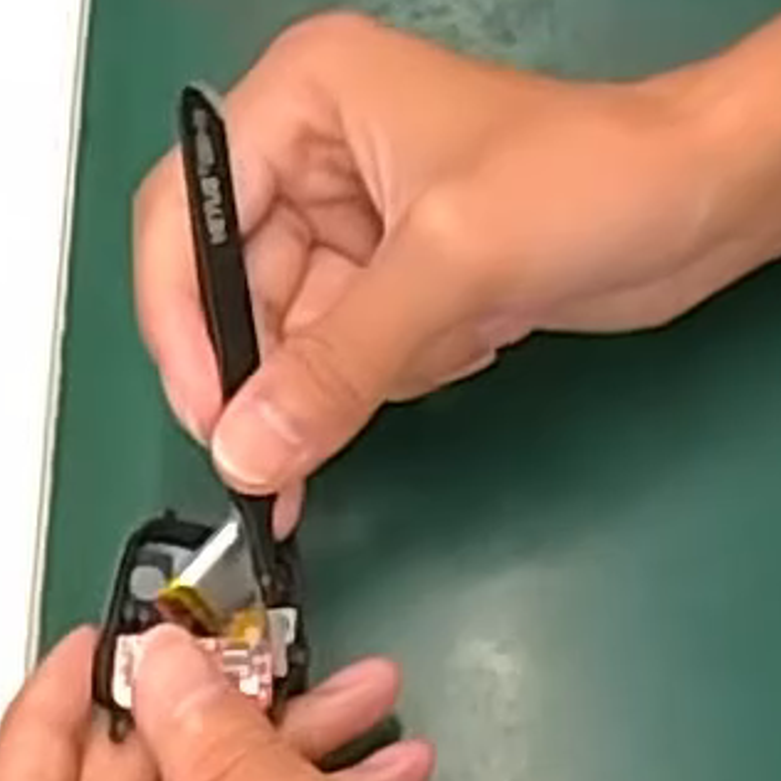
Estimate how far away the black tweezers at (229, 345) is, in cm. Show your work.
Edge pixels: (195, 86), (272, 607)
Actual size across the view: about 10.5 cm
Apparent size = sqrt((272 - 195)^2 + (607 - 86)^2) = 527 px
Focal length: about 1580 px
Depth = focal length * actual size / apparent size = 1580 * 10.5 / 527 = 31.5 cm
